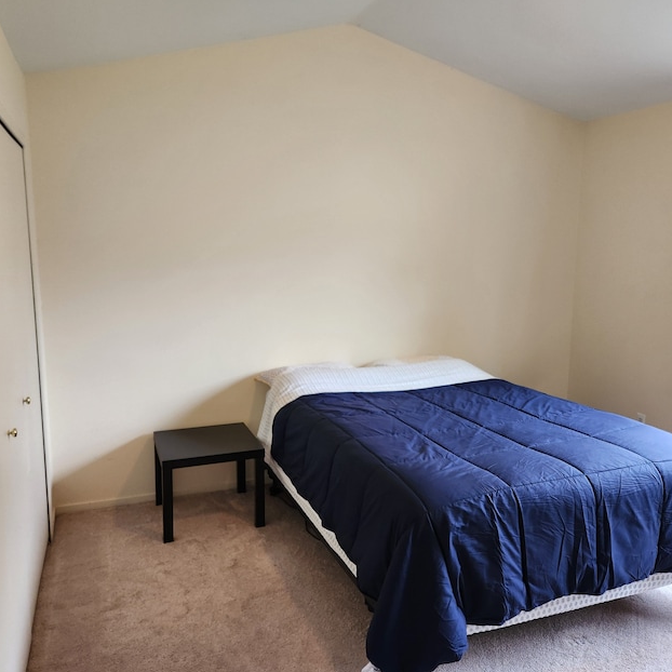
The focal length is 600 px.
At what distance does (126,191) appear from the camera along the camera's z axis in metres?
3.02

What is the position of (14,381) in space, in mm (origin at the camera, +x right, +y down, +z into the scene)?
(-1102, 157, 2063)

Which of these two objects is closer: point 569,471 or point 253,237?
point 569,471

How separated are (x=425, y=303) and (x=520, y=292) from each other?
2.33 ft

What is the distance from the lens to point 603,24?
265cm

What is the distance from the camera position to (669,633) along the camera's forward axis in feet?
7.22

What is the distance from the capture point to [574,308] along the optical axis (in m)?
4.13

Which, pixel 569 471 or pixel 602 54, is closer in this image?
pixel 569 471

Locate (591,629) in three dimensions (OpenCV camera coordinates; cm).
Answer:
(94, 107, 221)

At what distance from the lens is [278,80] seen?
322cm

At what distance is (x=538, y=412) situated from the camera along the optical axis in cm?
284

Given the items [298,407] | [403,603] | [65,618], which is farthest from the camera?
[298,407]

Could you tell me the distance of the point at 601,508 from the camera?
6.59 ft

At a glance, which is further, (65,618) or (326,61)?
(326,61)

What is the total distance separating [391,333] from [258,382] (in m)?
0.87

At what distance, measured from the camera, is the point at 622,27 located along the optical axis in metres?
2.64

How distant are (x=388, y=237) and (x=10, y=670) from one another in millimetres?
2739

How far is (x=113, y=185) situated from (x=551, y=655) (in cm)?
277

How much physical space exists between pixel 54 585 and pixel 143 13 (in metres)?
2.32

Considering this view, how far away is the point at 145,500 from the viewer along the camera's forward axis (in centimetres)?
326

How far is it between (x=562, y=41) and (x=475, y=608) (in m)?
2.57

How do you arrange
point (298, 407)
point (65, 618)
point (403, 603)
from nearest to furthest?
point (403, 603) < point (65, 618) < point (298, 407)

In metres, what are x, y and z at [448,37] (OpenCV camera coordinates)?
(0.59, -1.57, 3.16)
